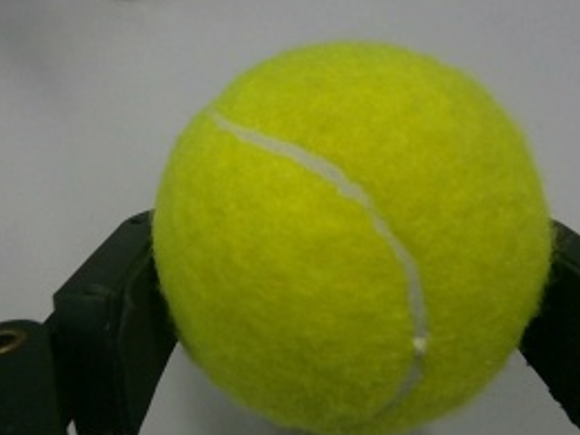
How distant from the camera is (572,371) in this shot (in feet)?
0.250

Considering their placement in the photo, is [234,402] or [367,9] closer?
[234,402]

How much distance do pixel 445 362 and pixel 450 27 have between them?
17.4 centimetres

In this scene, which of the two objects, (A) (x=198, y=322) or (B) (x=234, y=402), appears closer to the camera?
(A) (x=198, y=322)

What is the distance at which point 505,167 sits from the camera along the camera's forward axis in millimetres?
62

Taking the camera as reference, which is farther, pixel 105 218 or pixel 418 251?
pixel 105 218

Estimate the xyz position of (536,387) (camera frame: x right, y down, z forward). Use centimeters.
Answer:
(6.9, 4.8, 13.5)

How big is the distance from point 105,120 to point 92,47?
0.130 ft

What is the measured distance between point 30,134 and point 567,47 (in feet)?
0.695

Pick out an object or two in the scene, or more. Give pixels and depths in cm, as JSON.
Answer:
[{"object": "fuzzy yellow tennis ball", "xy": [350, 238], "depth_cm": 5.8}]

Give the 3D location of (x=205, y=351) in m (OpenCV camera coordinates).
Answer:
(-0.012, 0.019, 0.068)

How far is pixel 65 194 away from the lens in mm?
165

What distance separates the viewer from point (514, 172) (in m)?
0.063

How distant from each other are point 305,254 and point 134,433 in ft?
0.131

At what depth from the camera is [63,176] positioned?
16.8 cm

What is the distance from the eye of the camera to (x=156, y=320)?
8.1 cm

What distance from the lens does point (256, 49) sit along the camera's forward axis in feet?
0.635

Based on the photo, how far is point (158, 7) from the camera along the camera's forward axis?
20.6 cm
